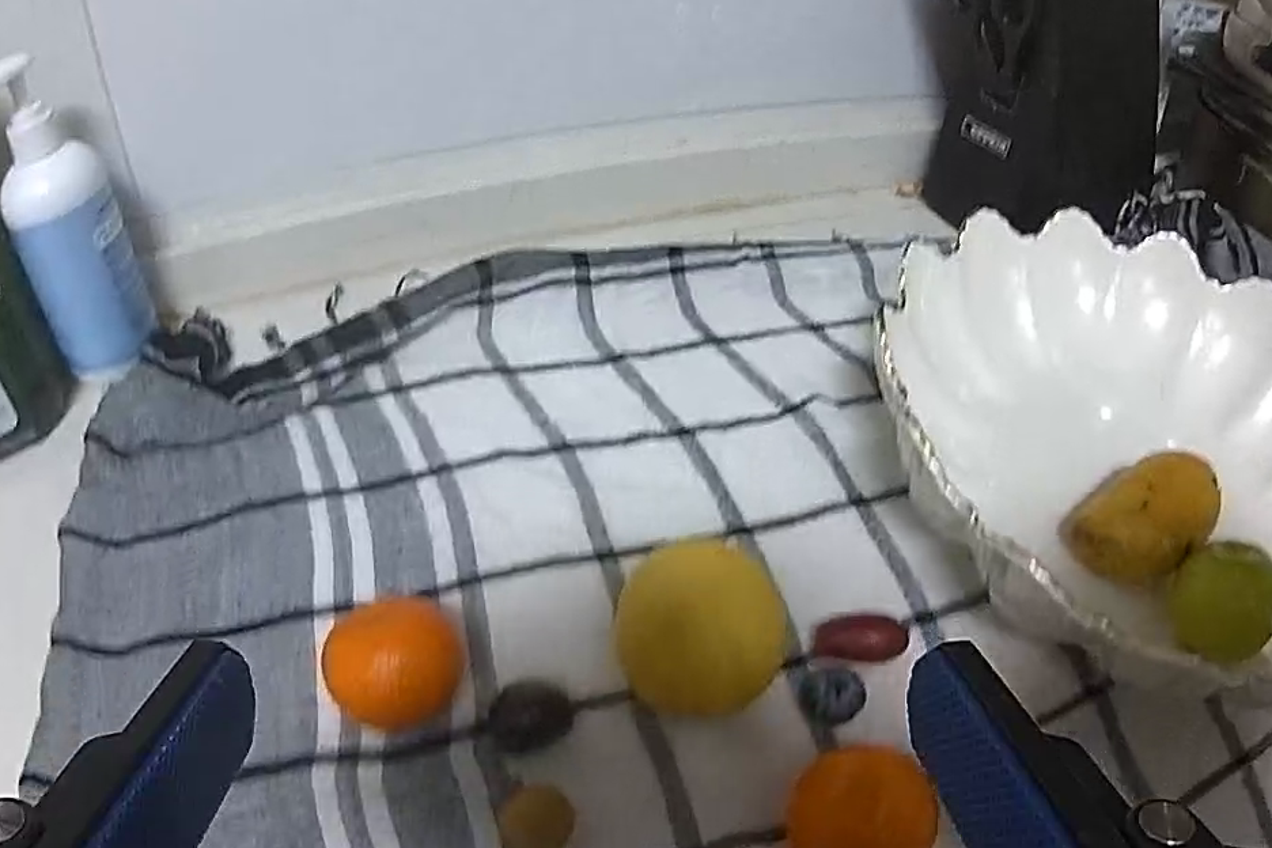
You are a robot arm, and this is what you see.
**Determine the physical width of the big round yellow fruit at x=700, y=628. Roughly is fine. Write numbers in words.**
Six centimetres.

